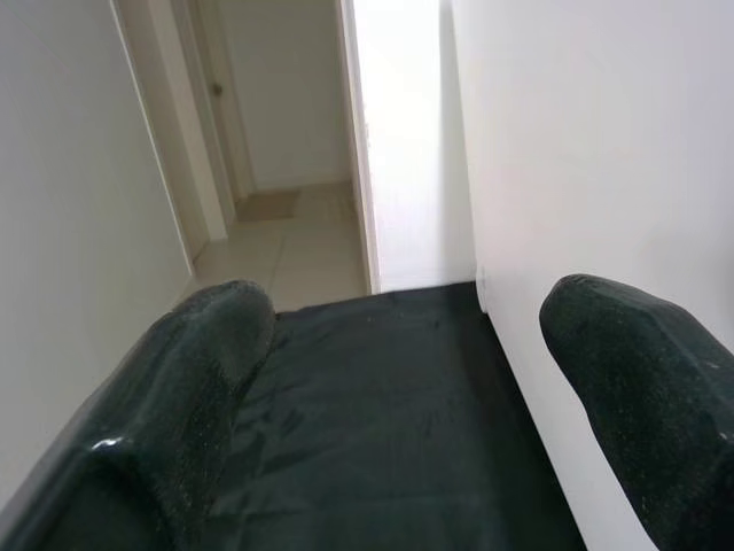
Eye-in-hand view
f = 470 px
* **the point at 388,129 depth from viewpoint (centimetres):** 54
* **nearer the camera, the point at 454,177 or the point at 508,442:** point at 508,442
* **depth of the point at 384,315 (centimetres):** 53
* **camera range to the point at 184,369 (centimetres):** 7
